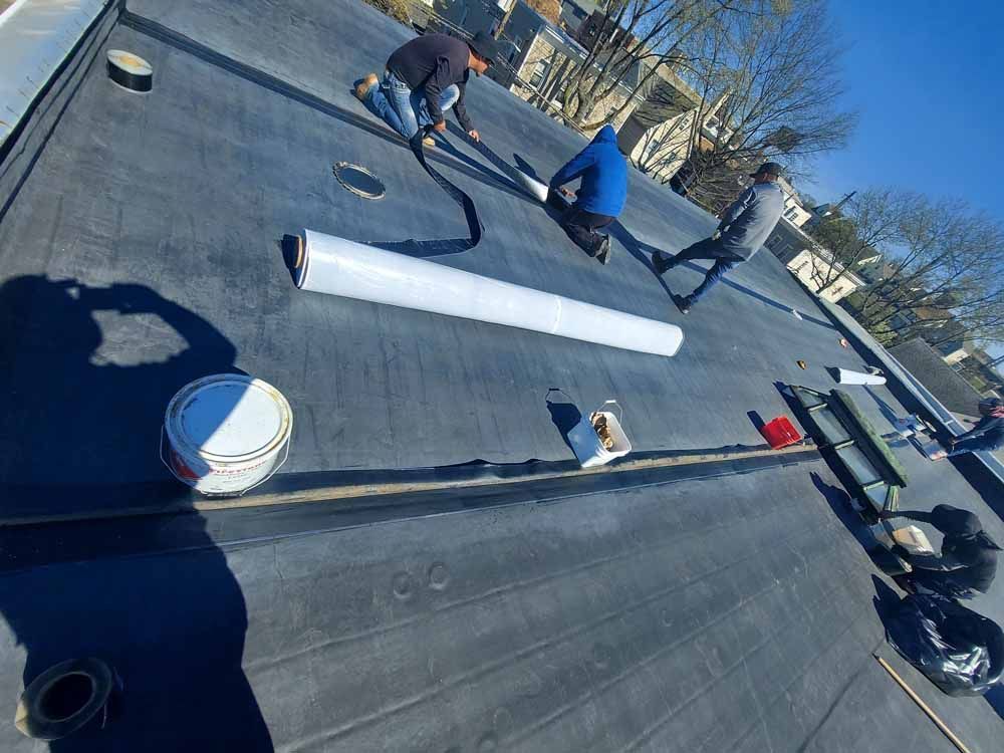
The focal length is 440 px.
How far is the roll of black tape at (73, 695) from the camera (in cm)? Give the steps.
Edges: (14, 716), (119, 685)
True span: about 30.6 cm
Apparent span = sqrt((119 - 14)^2 + (716 - 685)^2) = 109 px
Distance = focal length * true span / apparent span = 440 * 30.6 / 109 = 123.5 cm
